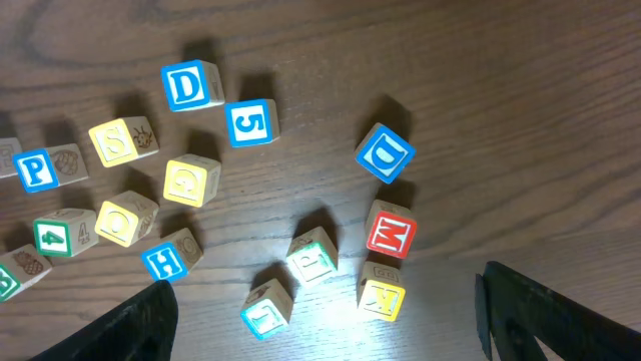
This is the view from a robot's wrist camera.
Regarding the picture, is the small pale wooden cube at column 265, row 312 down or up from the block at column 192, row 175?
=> Down
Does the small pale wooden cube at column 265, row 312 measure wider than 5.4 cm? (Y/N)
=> N
